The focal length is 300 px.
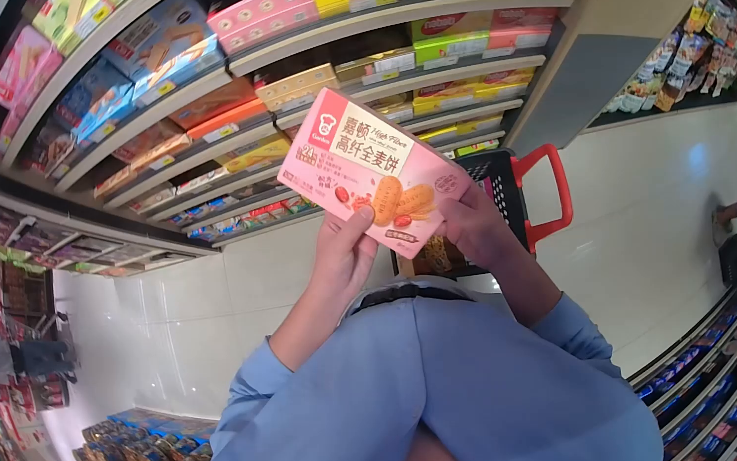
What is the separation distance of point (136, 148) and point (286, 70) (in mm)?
519

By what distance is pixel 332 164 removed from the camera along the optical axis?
0.337 meters

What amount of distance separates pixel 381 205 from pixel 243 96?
543 mm

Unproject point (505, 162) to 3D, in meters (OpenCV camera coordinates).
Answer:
(0.455, -0.219, 0.908)

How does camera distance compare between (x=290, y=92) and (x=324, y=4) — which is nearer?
(x=324, y=4)

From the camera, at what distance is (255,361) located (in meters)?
0.381

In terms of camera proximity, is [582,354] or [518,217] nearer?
[582,354]

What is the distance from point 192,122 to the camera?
701mm

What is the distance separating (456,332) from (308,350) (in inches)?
7.39

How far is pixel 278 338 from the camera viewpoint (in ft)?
1.247

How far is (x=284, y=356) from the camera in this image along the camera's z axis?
1.205ft

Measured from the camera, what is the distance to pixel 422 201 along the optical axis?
341 mm

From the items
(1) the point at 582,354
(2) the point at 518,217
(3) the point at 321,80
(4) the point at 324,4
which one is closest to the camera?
(1) the point at 582,354

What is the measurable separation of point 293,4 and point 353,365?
0.573m

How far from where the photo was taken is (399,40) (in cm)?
68.1

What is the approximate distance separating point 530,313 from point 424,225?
18.5cm

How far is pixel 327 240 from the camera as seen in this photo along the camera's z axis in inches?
14.36

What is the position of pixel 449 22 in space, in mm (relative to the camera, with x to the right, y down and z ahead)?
(185, -475, 554)

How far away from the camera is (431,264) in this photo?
43.81 inches

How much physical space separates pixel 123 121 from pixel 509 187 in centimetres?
115.6

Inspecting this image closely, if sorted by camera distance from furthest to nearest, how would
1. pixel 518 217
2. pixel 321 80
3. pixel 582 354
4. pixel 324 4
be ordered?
pixel 518 217
pixel 321 80
pixel 324 4
pixel 582 354

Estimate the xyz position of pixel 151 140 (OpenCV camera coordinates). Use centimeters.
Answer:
(-62.4, -24.1, 67.0)

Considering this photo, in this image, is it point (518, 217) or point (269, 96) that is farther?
point (518, 217)
